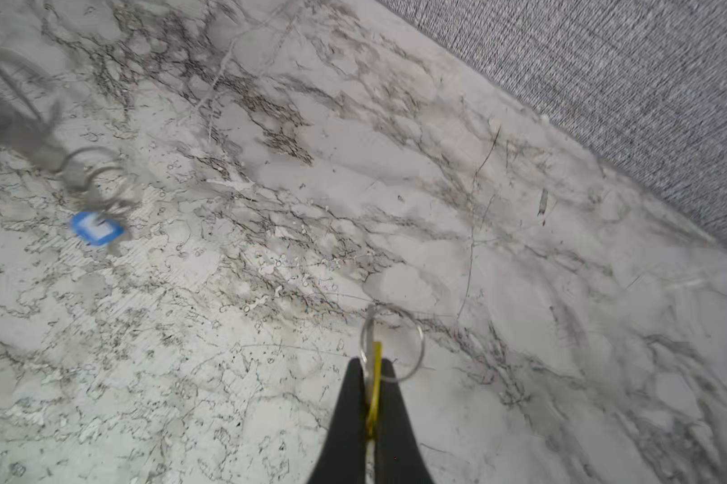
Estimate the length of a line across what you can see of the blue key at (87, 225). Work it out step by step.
Physical span ≈ 4.4 cm
Opposite edges: (72, 217), (115, 239)
Apparent span = √((115 - 72)² + (239 - 217)²) = 48 px
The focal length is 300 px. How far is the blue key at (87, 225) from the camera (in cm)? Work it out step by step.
Distance from the camera = focal length · physical span / apparent span = 300 · 4.4 / 48 = 27.5 cm
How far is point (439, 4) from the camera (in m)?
0.511
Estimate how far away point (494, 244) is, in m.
0.369
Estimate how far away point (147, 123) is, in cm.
33.3
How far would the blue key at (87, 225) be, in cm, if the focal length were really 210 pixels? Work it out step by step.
Distance from the camera = focal length · physical span / apparent span = 210 · 4.4 / 48 = 19.3 cm
